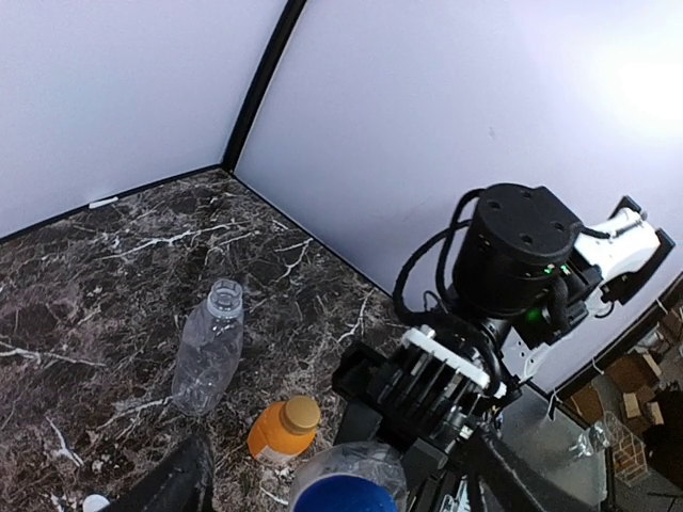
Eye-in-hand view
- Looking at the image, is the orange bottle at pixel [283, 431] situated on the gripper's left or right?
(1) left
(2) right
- 1
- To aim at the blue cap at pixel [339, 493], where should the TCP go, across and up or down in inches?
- 0.0 in left / 0.3 in down
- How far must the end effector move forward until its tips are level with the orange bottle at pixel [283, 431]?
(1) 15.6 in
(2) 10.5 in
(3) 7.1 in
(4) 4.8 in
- 3
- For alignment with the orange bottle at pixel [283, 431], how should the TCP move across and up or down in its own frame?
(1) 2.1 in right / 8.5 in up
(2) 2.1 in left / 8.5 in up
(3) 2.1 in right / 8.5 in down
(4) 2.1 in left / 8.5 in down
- 4
